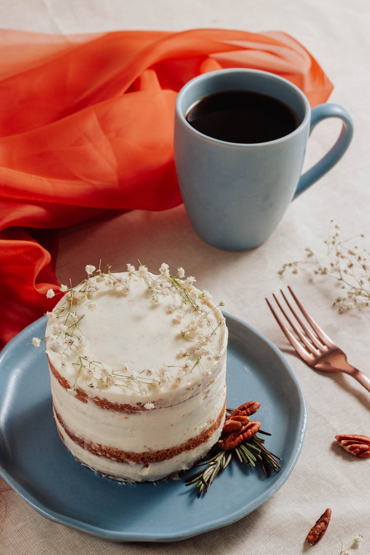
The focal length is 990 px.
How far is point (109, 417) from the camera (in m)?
0.532
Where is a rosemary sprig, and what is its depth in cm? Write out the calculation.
Location: (224, 457)
Endpoints: (183, 480), (267, 448)
Size in the image = √((267 - 183)² + (480 - 448)²) = 90 px
Real size ≈ 5.1 cm
Distance from the camera = focal length × real size / size in the image = 990 × 5.1 / 90 = 56.1 cm
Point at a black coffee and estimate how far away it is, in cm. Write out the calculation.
Location: (241, 117)
Endpoints: (186, 114), (299, 121)
Size in the image = √((299 - 186)² + (121 - 114)²) = 113 px
Real size ≈ 8.0 cm
Distance from the camera = focal length × real size / size in the image = 990 × 8.0 / 113 = 70.1 cm
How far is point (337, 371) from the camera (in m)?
0.640
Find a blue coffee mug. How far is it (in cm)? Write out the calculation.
Location: (247, 169)
Endpoints: (202, 238), (294, 85)
Size in the image = √((294 - 202)² + (238 - 85)²) = 179 px
Real size ≈ 12.5 cm
Distance from the camera = focal length × real size / size in the image = 990 × 12.5 / 179 = 69.1 cm
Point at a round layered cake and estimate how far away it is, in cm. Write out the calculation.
Location: (137, 372)
Endpoints: (129, 265), (145, 480)
Size in the image = √((145 - 129)² + (480 - 265)²) = 216 px
Real size ≈ 12.0 cm
Distance from the camera = focal length × real size / size in the image = 990 × 12.0 / 216 = 55.0 cm
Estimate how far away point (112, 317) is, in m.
0.556
